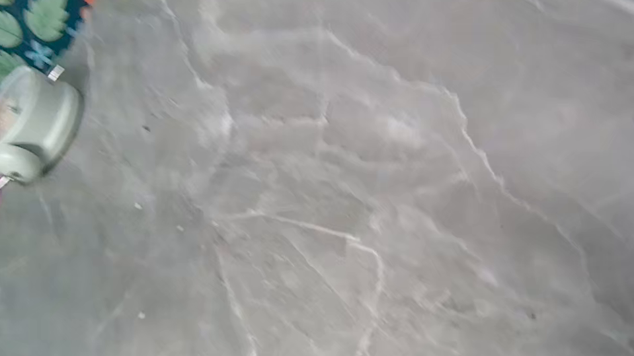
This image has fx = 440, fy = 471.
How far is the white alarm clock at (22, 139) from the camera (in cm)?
48.7
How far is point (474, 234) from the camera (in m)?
0.24
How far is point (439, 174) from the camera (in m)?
0.27
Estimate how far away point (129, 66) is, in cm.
51.6
